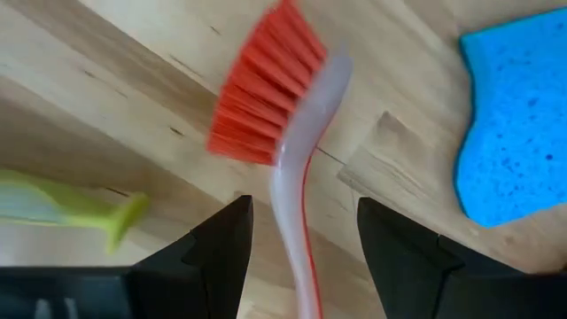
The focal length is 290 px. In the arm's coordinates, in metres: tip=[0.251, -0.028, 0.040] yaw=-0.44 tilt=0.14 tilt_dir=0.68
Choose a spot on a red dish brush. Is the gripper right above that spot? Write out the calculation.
Red dish brush: at (284, 88)
Going straight down, the gripper lands at: (304, 193)
Error right in the picture ≈ -0.010 m
Error up in the picture ≈ 0.046 m
Picture right, in the arm's axes = (cos(yaw), sin(yaw)) = (cos(-0.44), sin(-0.44)) = (0.905, -0.426)
Picture up, in the arm's axes = (-sin(yaw), cos(yaw)) = (0.426, 0.905)
Move = error right × picture right + error up × picture up = -0.010 × (0.905, -0.426) + 0.046 × (0.426, 0.905) = (0.011, 0.046) m
Target = tip + move = (0.251, -0.028) + (0.011, 0.046) = (0.262, 0.018) m
Distance to move = √(0.011² + 0.046²) = 0.047 m
Lined up (within 0.02 m)? 0.047 ≥ 0.02, so no
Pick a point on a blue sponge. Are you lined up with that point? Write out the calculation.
Blue sponge: at (510, 167)
Going straight down, the gripper lands at: (304, 193)
Error right in the picture ≈ 0.113 m
Error up in the picture ≈ 0.007 m
Picture right, in the arm's axes = (cos(yaw), sin(yaw)) = (cos(-0.44), sin(-0.44)) = (0.905, -0.426)
Picture up, in the arm's axes = (-sin(yaw), cos(yaw)) = (0.426, 0.905)
Move = error right × picture right + error up × picture up = 0.113 × (0.905, -0.426) + 0.007 × (0.426, 0.905) = (0.105, -0.042) m
Target = tip + move = (0.251, -0.028) + (0.105, -0.042) = (0.356, -0.070) m
Distance to move = √(0.105² + (-0.042)²) = 0.113 m
Lined up (within 0.02 m)? 0.113 ≥ 0.02, so no
